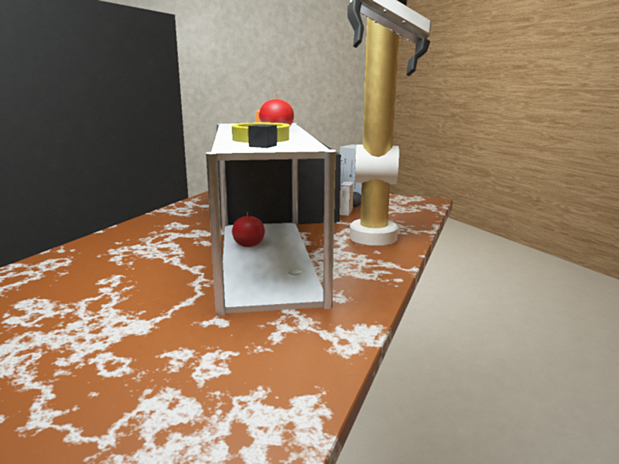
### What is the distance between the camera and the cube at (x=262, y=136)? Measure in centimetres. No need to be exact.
72

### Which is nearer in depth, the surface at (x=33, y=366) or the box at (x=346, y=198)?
surface at (x=33, y=366)

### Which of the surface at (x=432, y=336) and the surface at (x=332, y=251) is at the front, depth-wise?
surface at (x=332, y=251)

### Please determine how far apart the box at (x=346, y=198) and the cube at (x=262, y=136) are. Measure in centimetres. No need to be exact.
58

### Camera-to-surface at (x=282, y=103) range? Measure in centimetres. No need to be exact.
90

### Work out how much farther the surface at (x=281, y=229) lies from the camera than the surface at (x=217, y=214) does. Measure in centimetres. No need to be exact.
44

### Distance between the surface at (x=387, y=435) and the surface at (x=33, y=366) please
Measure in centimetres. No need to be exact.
152

